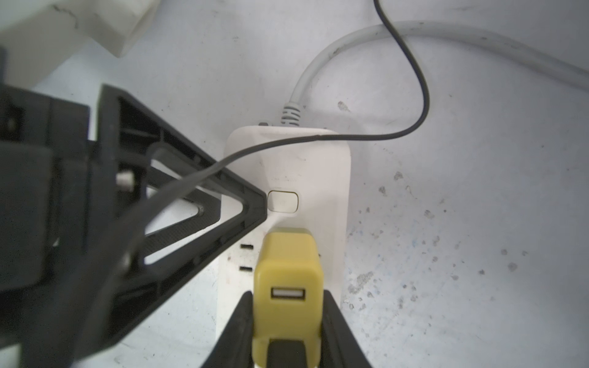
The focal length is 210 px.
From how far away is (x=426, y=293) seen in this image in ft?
0.457

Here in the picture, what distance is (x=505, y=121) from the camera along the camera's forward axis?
0.130 metres

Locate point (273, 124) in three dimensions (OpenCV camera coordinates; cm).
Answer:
(-1.1, -3.9, 14.4)

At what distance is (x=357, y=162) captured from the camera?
5.52 inches

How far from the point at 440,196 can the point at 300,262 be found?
0.115m

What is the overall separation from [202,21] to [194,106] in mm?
56

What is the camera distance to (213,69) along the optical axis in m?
0.147

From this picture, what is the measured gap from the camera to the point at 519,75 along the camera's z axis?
129mm

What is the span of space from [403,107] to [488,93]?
0.052 metres

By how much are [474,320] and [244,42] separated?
236 millimetres

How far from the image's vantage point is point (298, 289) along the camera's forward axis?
0.241 ft

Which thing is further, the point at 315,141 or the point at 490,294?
the point at 490,294

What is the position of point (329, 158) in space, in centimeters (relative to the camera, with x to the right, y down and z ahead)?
(2.3, -1.3, 11.5)

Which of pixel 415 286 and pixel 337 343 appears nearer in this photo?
pixel 337 343

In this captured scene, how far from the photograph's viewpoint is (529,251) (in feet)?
0.433

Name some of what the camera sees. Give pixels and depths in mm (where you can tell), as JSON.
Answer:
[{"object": "white rocker switch", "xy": [282, 201], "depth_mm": 116}, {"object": "pale grey cord", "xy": [321, 59]}, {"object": "yellow USB adapter", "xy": [286, 264], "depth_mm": 74}]

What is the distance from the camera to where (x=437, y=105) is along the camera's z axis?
0.439ft

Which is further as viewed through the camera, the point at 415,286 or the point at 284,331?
the point at 415,286
